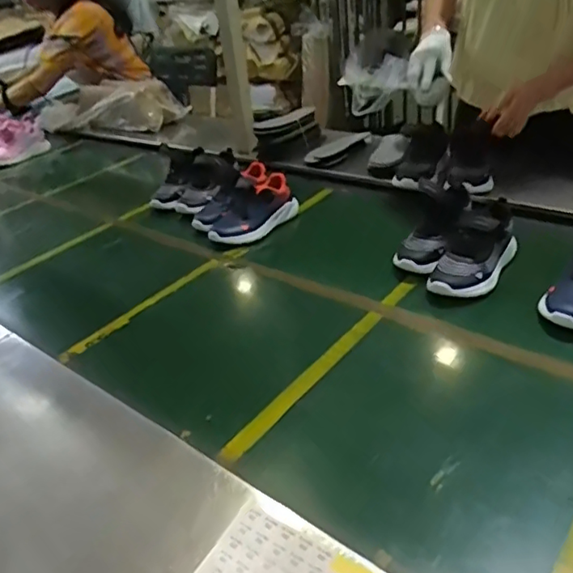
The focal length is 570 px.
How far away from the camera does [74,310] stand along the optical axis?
1.167 m

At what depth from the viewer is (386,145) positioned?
1.202 m

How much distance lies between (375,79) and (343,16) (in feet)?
0.853

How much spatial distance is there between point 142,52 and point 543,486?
1.635 m

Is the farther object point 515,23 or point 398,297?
point 515,23

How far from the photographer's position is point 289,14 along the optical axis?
2533 millimetres

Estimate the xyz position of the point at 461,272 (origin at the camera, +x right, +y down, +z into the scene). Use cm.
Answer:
(25.5, -2.1, 82.6)

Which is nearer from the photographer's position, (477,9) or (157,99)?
(477,9)

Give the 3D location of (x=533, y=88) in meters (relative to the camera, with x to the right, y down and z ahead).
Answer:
(0.449, -0.359, 1.031)

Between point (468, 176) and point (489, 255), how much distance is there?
0.233m

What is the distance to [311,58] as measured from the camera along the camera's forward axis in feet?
7.377

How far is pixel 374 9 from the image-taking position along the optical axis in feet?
7.450

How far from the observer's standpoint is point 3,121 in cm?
136.6

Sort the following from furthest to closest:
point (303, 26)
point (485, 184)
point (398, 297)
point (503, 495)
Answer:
point (303, 26) → point (485, 184) → point (398, 297) → point (503, 495)

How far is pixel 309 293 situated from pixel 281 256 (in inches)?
4.84

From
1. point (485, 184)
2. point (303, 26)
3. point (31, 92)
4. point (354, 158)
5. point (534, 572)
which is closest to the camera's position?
point (534, 572)

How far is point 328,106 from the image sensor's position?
2.321 meters

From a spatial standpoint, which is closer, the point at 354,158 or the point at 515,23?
the point at 515,23

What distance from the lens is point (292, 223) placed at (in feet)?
3.625

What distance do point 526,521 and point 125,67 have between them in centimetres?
141.5

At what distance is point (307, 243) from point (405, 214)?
0.199 m

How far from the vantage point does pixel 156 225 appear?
1208 mm

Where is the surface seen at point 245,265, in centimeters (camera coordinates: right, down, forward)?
(-7.1, -3.6, 99.1)
